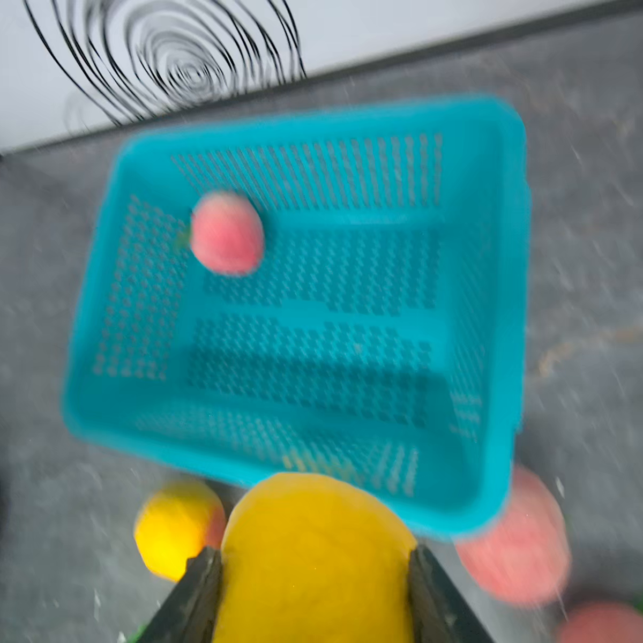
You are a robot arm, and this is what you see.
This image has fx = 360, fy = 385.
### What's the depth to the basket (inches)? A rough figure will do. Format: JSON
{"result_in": 14}

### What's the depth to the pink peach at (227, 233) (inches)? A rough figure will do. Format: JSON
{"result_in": 13}

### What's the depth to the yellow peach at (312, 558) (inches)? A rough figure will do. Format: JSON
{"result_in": 3}

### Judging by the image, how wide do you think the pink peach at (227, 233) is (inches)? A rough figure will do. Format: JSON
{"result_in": 3}

